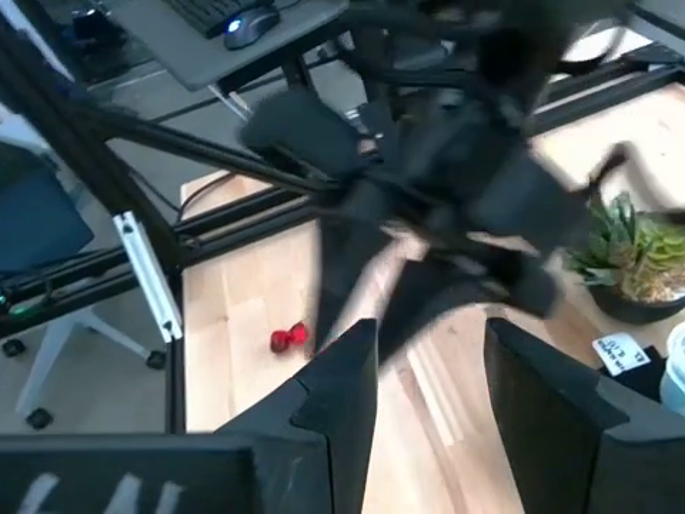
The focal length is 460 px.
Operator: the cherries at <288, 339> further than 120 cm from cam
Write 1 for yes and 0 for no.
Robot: 0
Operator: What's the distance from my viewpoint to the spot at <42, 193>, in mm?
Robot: 1479 mm.
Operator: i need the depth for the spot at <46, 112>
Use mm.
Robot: Approximately 455 mm.
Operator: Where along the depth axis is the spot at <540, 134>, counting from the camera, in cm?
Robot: Estimated at 61 cm.
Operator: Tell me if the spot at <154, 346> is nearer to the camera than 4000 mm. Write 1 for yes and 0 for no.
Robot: 1
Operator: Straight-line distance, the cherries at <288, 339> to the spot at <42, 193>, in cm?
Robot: approx 133 cm
